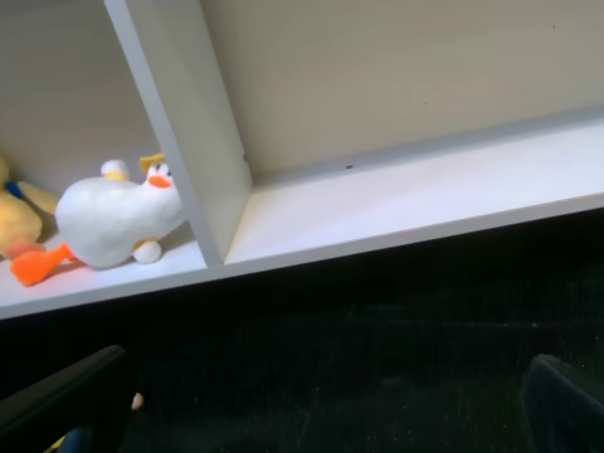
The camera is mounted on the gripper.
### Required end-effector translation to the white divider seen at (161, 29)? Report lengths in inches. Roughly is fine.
5 left; 2 up; 10 forward

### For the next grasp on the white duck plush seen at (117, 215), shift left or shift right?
left

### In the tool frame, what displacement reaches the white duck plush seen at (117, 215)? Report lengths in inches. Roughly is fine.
7 left; 3 down; 9 forward

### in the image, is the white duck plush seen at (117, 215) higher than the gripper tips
yes

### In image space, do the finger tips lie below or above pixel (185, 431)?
above

